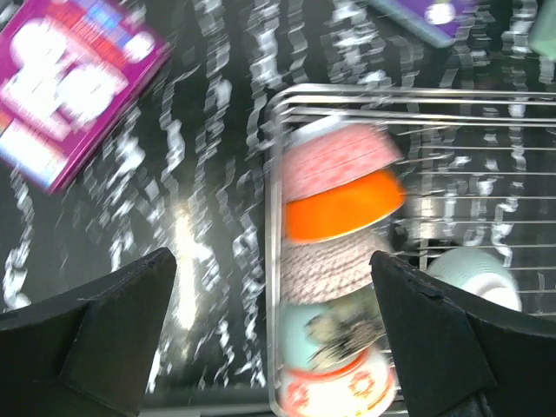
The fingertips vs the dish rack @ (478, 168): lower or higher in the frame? lower
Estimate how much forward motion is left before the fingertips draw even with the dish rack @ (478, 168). 0.239m
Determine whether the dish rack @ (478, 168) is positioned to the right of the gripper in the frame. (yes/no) yes
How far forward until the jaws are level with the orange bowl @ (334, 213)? 0.098m
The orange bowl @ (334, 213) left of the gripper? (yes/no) no
